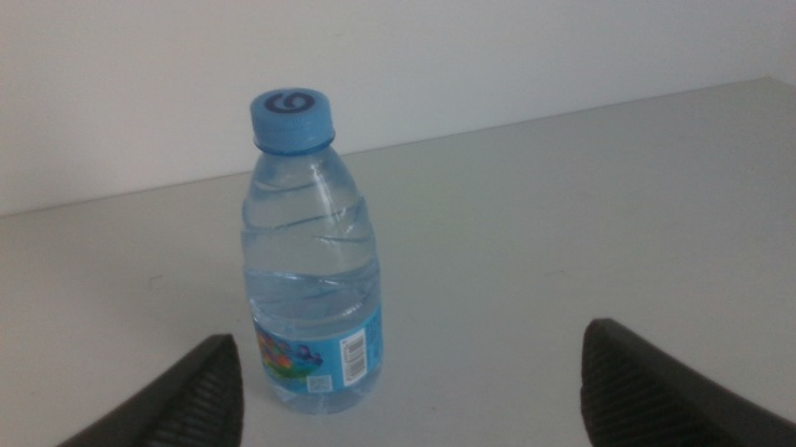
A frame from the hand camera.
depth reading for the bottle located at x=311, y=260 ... 24.9 cm
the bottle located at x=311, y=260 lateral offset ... left 4.2 cm
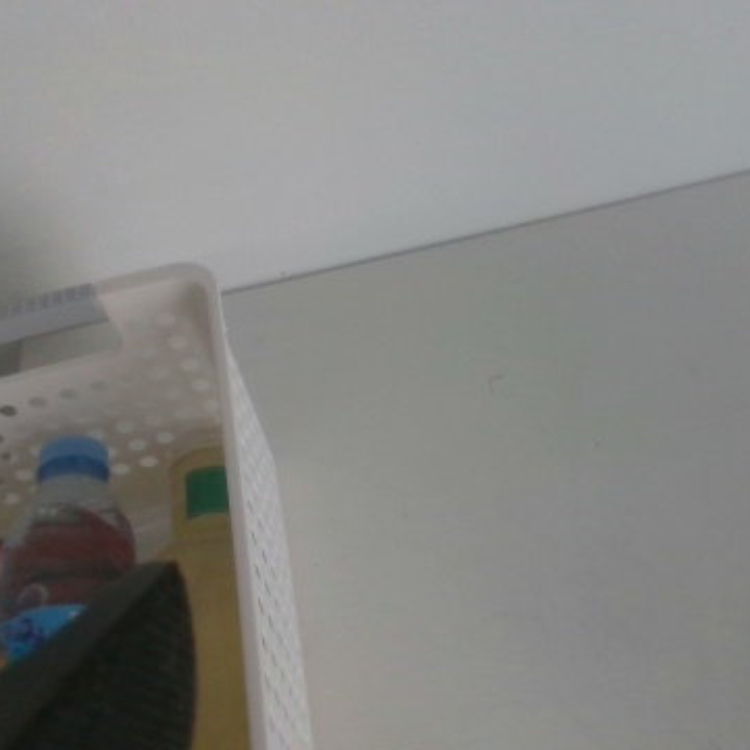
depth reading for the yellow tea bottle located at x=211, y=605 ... 42.6 cm
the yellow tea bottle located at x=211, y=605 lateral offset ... left 11.5 cm
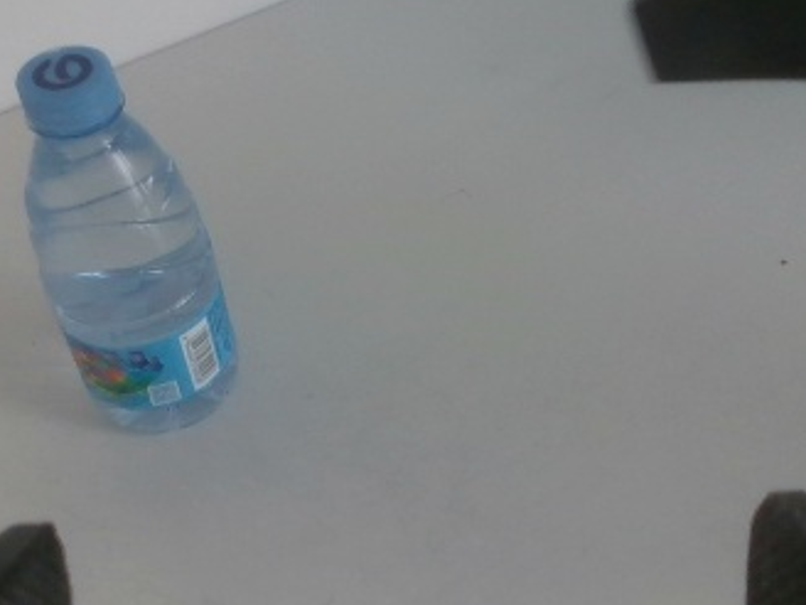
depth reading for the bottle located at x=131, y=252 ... 40.1 cm
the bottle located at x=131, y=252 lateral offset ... left 9.6 cm
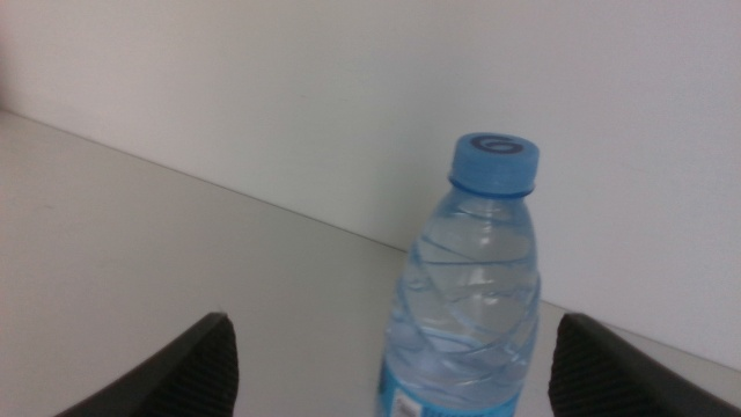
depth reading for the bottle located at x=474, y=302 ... 20.2 cm
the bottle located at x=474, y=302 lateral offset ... right 3.3 cm
